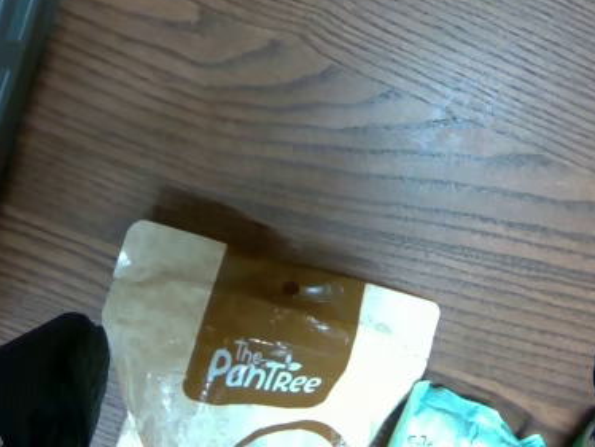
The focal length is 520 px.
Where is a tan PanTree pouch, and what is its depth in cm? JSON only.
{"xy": [271, 350], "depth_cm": 22.6}
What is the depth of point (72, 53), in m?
0.24
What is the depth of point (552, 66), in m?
0.26
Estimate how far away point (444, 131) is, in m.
0.26
